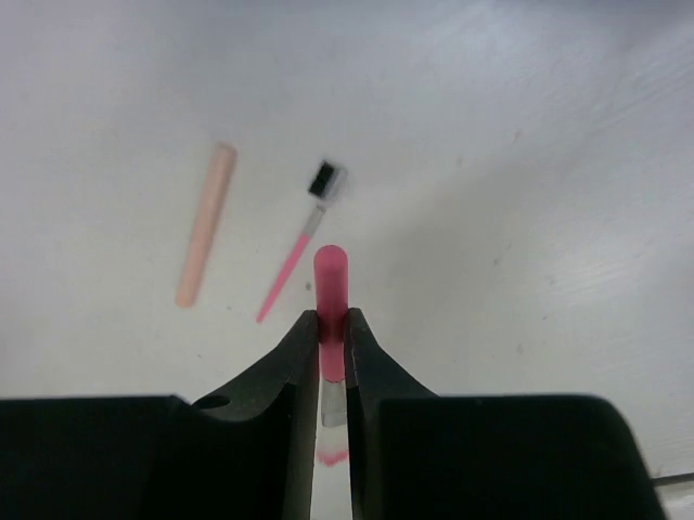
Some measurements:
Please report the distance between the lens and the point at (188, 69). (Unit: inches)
Close to 10.4in.
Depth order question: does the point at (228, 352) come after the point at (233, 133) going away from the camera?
yes
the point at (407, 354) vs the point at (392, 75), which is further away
The point at (407, 354) lies farther out.
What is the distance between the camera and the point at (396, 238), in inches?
About 10.5in from the camera.
